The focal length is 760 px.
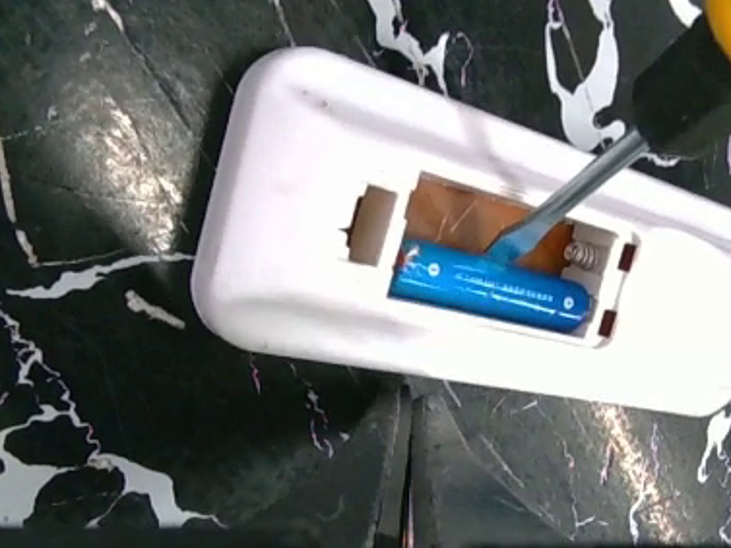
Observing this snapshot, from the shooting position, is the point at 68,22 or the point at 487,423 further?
the point at 487,423

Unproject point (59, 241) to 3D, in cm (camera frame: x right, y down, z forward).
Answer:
(-4.7, -0.5, 12.1)

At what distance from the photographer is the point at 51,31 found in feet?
0.381

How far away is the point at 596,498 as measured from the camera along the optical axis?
0.599 ft

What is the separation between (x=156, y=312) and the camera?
12.9cm

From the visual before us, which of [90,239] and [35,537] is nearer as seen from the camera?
[35,537]

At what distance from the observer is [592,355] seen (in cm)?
14.5

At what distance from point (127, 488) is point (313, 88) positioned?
0.246ft

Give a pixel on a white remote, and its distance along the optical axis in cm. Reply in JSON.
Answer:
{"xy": [303, 206], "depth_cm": 11.9}

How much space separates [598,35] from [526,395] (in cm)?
8.0

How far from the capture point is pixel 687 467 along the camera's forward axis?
196mm

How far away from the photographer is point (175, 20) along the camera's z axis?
4.85 inches

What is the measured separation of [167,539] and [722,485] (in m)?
0.202

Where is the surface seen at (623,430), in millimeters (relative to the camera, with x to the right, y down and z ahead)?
(64, 39, 183)

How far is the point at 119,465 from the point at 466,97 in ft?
0.304

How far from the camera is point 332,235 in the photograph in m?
0.121

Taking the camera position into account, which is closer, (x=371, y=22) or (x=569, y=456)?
(x=371, y=22)

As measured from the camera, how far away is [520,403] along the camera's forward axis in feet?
0.547
